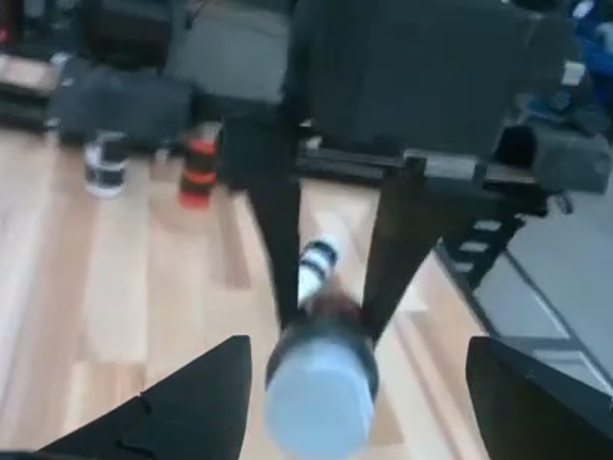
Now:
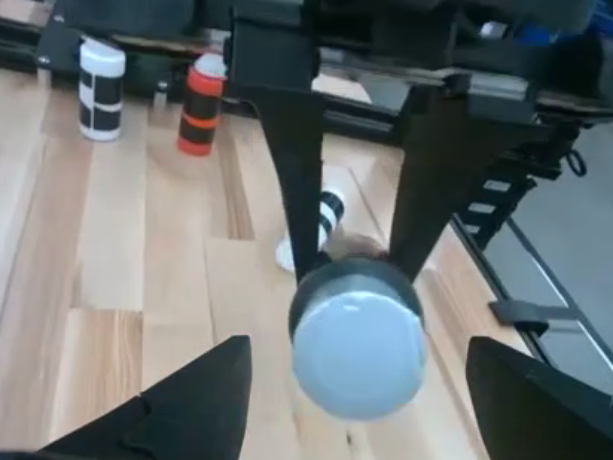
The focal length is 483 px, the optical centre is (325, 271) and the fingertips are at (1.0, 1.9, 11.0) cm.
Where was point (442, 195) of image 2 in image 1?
[409, 257]
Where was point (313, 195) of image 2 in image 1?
[291, 262]
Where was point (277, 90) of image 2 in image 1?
[260, 177]
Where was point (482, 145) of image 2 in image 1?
[443, 213]
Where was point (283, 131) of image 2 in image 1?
[265, 209]
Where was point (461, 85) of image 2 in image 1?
[418, 168]
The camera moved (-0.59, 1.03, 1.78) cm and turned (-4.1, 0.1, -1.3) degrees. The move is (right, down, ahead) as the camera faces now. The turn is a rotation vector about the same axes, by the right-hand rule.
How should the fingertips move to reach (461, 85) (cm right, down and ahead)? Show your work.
Match in image 1: (418, 168)
Lens distortion: small
Without the rotation = (418, 168) rotated by (4.1, -0.1, 1.3) degrees = (422, 133)
Parallax in y = 133 - 85 = 48 px
Pixels from centre = 133 - 271 = -138 px
Depth = (focal length * move down - pixels from centre * move ahead) / parallax = (483 * 1.03 - (-138) * 1.78) / 48 = (497.49 - (-245.64)) / 48 = 743.13 / 48 = 15.5 cm
Right of the camera = (x - centre x) * depth / focal length = (461 - 325) * 15.5 / 483 = 4.4 cm
Down from the camera = (y - centre y) * depth / focal length = (85 - 271) * 15.5 / 483 = -6.0 cm
Offset = (right, down, depth) - fingertips = (4.4, -6.0, 15.5) - (1.0, 1.9, 11.0) = (3.4, -7.9, 4.5) cm
Is that point where the fingertips would close? no
